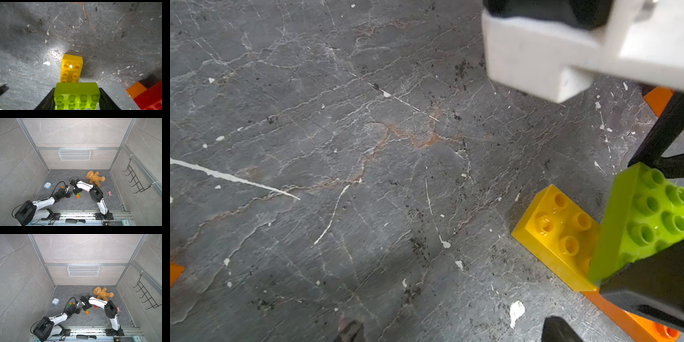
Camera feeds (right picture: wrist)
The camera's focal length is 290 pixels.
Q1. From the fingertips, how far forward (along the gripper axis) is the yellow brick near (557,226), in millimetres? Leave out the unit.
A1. 64

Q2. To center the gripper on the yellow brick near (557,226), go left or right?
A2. right

